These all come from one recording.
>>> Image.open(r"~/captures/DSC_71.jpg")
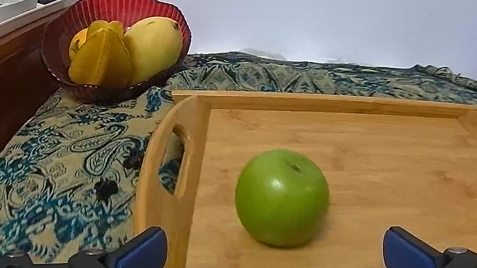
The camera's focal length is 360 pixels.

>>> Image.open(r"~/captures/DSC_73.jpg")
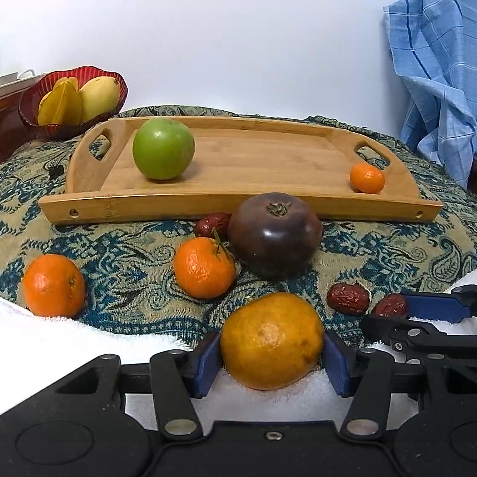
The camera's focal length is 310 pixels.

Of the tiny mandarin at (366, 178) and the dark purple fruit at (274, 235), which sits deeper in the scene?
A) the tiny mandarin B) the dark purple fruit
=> A
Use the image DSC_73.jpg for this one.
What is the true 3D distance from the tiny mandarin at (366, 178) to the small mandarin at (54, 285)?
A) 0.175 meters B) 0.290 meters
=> B
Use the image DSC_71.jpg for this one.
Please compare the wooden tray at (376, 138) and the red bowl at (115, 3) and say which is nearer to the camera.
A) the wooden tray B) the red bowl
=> A
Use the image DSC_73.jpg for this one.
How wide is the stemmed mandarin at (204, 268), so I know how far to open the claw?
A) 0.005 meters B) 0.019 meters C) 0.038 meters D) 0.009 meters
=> C
